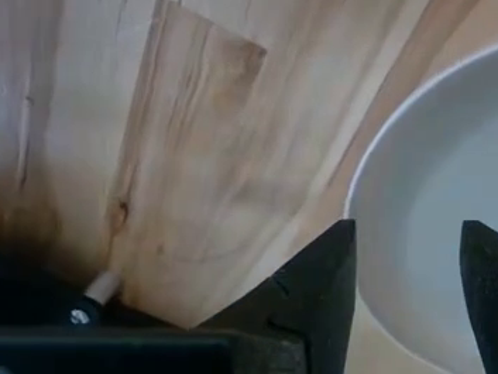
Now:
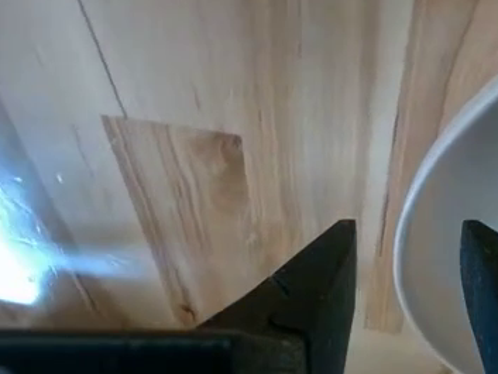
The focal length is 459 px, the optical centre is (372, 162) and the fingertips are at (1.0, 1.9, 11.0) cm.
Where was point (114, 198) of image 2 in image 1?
[122, 68]
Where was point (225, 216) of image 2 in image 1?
[216, 115]
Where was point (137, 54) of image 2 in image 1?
out of view
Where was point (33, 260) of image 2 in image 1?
out of view
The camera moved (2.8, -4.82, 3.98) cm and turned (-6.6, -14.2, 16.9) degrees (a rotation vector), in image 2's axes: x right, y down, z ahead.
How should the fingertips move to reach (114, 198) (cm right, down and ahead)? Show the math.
Same point in image 1: (122, 68)
Lens distortion: small
With the camera's turn undone = (122, 68) rotated by (6.6, 14.2, -16.9) degrees = (228, 80)
Shift in y = 80 − 198 = -118 px
Pixels from centre = 80 − 162 = -82 px
Depth = (focal length × move down − pixels from centre × move ahead) / shift = (459 × (-4.82) − (-82) × 3.98) / (-118) = (-2212.38 − (-326.36)) / (-118) = -1886.02 / (-118) = 16.0 cm
Right of the camera = (x − centre x) × depth / focal length = (114 − 372) × 16.0 / 459 = -9.0 cm
Down from the camera = (y − centre y) × depth / focal length = (198 − 162) × 16.0 / 459 = 1.3 cm
Offset = (right, down, depth) − fingertips = (-9.0, 1.3, 16.0) − (1.0, 1.9, 11.0) = (-10.0, -0.6, 5.0) cm
Would the fingertips close on that exact spot? no
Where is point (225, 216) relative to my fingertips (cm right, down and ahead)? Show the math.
Same point in image 1: (216, 115)
Lens distortion: small
With the camera's turn undone = (216, 115) rotated by (6.6, 14.2, -16.9) degrees = (319, 95)
Shift in y = 95 − 216 = -121 px
Pixels from centre = 95 − 162 = -67 px
Depth = (focal length × move down − pixels from centre × move ahead) / shift = (459 × (-4.82) − (-67) × 3.98) / (-121) = (-2212.38 − (-266.66)) / (-121) = -1945.72 / (-121) = 16.1 cm
Right of the camera = (x − centre x) × depth / focal length = (225 − 372) × 16.1 / 459 = -5.2 cm
Down from the camera = (y − centre y) × depth / focal length = (216 − 162) × 16.1 / 459 = 1.9 cm
Offset = (right, down, depth) − fingertips = (-5.2, 1.9, 16.1) − (1.0, 1.9, 11.0) = (-6.2, 0.0, 5.1) cm
Would the fingertips close on that exact spot? no
